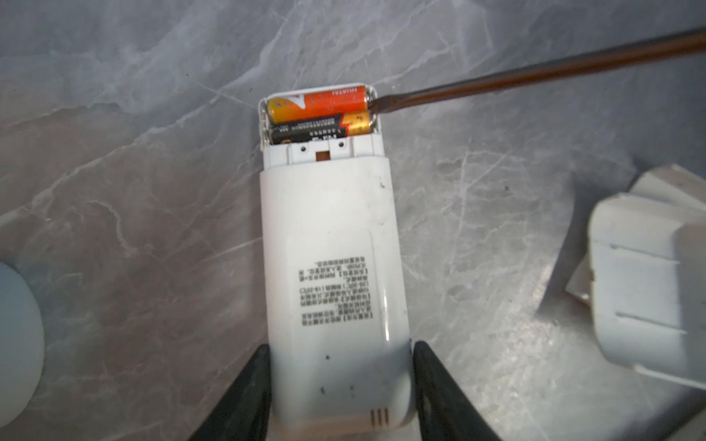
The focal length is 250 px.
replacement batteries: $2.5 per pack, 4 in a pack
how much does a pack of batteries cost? $2.5 per pack
Tell me the along-axis distance from the gripper's tips to the white remote control at (328, 267). Report lengths in cm. No need to be exact. 1 centimeter
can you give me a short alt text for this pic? a white remote lies face down on a grey marbled surface, with two batteries showing and a thin brown stick touching one end.
How should I move — left/right, up/down — so the gripper aims at the white remote control at (328, 267), in cm? No need to be exact. left 0 centimeters, then up 3 centimeters
How much does the wrist need to advance for the fingertips to be even with the orange-red battery at (321, 104), in cm? No need to be exact. 5 centimeters
Can you confirm the jaws are lined up with the orange-red battery at (321, 104) to within 3.7 centimeters? Return a boolean. false
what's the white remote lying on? a grey marbled surface
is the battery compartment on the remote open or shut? it's open, with the cover off.
